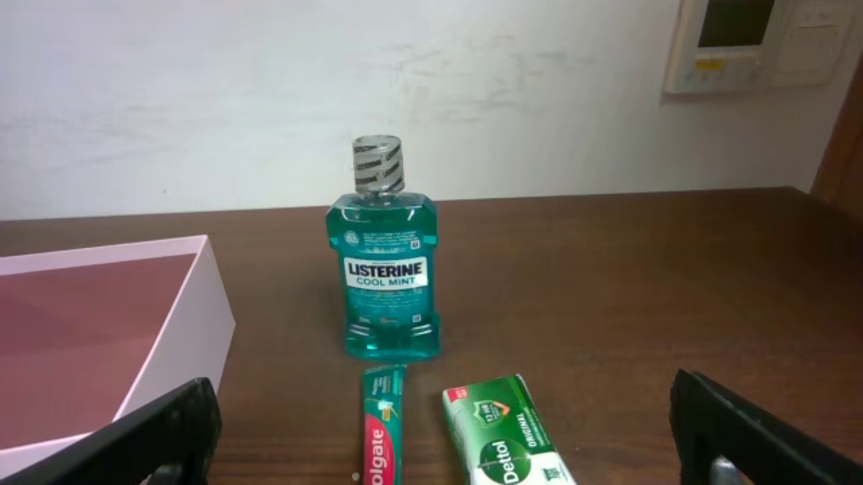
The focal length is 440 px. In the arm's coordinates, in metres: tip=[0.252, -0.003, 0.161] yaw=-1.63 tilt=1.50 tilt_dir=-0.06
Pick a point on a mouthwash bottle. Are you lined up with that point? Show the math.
Mouthwash bottle: pixel (384, 256)
Where the gripper would land, going straight down: below the image
Error right in the image ≈ -0.033 m
Error up in the image ≈ 0.200 m
Image right, in the arm's axes = (cos(yaw), sin(yaw)) = (cos(-1.63), sin(-1.63)) = (-0.059, -0.998)
Image up, in the arm's axes = (-sin(yaw), cos(yaw)) = (0.998, -0.059)
Move = error right × image right + error up × image up = -0.033 × (-0.059, -0.998) + 0.200 × (0.998, -0.059) = (0.202, 0.021) m
Target = tip + move = (0.252, -0.003) + (0.202, 0.021) = (0.454, 0.018) m
Distance to move = √(0.202² + 0.021²) = 0.203 m
Lined up (within 0.02 m)? 0.203 ≥ 0.02, so no
